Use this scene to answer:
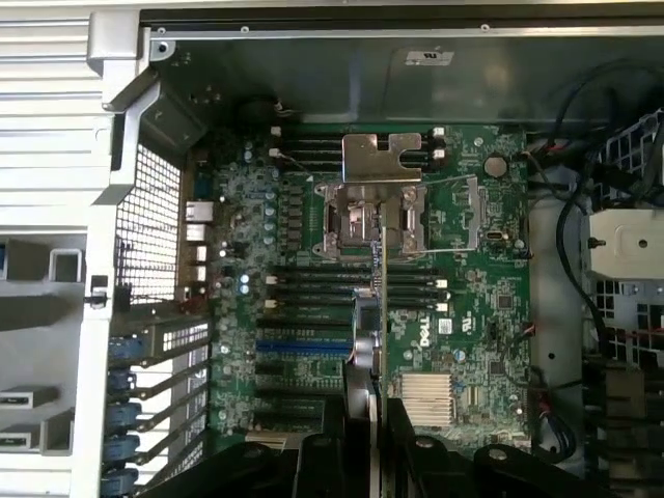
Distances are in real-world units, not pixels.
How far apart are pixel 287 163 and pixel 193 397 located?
0.728 ft

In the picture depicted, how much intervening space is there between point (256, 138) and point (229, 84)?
0.08 meters

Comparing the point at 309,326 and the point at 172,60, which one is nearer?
the point at 172,60

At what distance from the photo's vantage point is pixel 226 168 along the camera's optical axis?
387 millimetres

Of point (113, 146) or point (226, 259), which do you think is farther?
point (226, 259)

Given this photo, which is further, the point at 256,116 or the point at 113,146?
the point at 256,116

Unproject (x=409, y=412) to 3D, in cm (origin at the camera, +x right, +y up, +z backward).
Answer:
(6.9, -13.9, -35.8)

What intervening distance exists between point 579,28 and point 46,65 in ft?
1.61

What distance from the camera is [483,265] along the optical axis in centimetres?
36.7

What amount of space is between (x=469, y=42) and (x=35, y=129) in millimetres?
432

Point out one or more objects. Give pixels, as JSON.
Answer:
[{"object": "gpu", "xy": [380, 302]}, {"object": "CPU socket", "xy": [374, 222]}]

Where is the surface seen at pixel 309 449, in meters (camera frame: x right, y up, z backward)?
(-0.005, -0.048, -0.101)

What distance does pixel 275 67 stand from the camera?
28.4 centimetres

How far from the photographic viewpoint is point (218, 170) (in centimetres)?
38.8

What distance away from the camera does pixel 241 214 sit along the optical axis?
38.2 cm

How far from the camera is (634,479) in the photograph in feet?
0.91

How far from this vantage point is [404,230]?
14.57 inches

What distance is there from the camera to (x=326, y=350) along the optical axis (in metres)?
0.37
